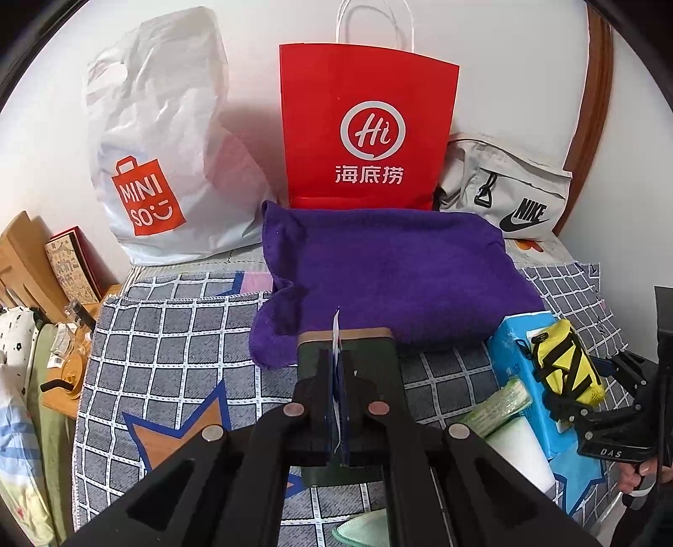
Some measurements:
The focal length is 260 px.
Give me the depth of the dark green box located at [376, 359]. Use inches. ~7.5 inches.
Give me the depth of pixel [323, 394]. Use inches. ~3.3 inches.
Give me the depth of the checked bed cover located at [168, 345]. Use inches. ~9.7 inches.
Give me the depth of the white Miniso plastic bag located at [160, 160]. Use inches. ~7.4 inches.
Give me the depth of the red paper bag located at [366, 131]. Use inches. ~10.9 inches.
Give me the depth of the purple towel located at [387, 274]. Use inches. ~12.7 inches.
